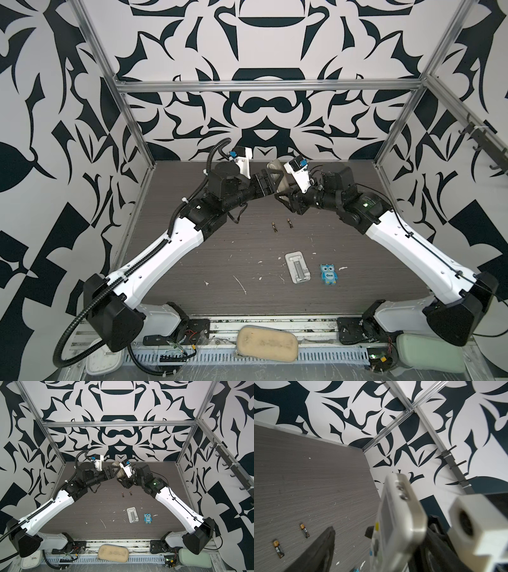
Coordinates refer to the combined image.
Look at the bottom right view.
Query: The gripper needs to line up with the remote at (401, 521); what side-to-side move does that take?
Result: 0.6 inches right to line up with the remote at (401, 521).
